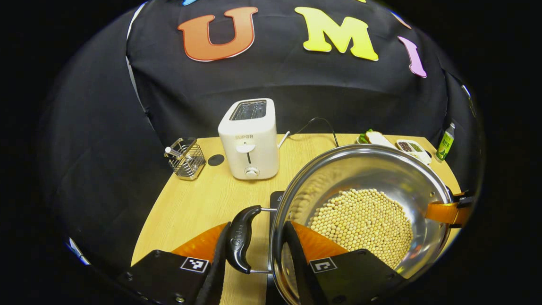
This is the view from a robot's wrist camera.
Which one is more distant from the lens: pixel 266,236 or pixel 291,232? pixel 266,236
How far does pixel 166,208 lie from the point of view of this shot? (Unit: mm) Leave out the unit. 282
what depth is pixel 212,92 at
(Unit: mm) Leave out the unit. 483
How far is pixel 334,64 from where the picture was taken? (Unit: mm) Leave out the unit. 429
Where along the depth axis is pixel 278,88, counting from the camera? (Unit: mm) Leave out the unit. 497
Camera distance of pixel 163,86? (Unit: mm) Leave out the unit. 424
